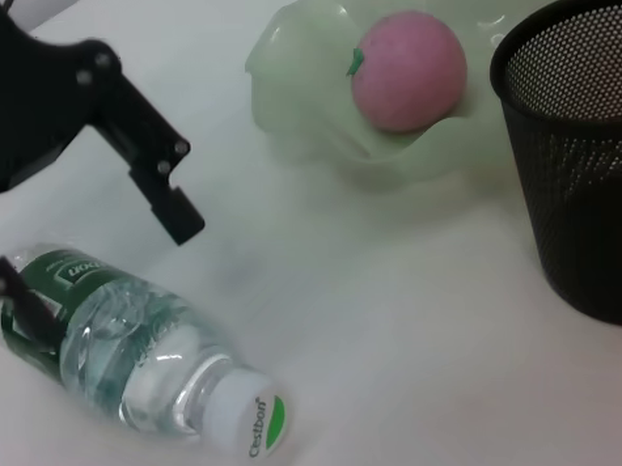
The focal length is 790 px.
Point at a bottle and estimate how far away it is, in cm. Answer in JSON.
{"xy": [127, 360], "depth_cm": 32.7}
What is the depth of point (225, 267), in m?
0.422
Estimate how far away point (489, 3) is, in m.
0.487
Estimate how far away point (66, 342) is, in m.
0.344
